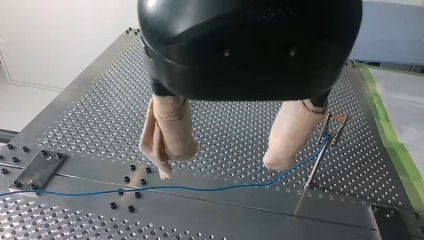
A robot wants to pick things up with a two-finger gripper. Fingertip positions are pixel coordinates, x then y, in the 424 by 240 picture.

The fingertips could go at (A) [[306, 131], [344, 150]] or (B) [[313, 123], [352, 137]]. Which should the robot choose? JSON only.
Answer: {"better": "B", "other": "misses"}

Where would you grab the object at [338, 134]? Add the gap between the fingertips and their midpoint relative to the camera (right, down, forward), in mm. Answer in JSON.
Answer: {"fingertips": [[316, 126], [347, 137]], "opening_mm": 51, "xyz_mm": [194, 4, 508]}

